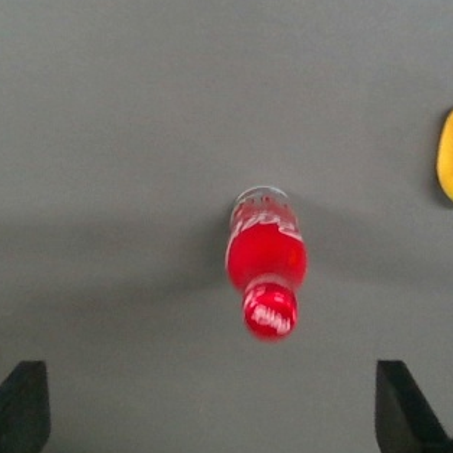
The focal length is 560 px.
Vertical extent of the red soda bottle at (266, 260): 0.19 m
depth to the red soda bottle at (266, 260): 0.30 m
